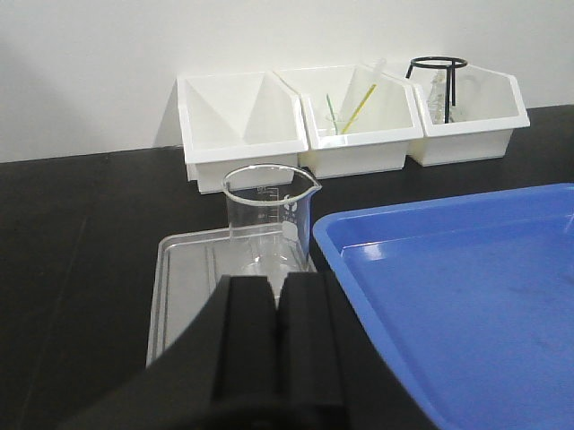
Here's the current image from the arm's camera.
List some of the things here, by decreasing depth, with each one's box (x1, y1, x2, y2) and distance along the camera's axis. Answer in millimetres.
- white plastic bin: [178, 73, 308, 194]; 744 mm
- clear plastic bottle: [427, 70, 446, 125]; 673 mm
- white plastic bin: [384, 64, 529, 166]; 663 mm
- black ring stand: [405, 56, 468, 124]; 632 mm
- white plastic bin: [276, 65, 422, 178]; 573 mm
- gray tray: [146, 228, 250, 366]; 424 mm
- blue tray: [314, 185, 574, 430]; 371 mm
- clear glass beaker: [222, 164, 321, 298]; 332 mm

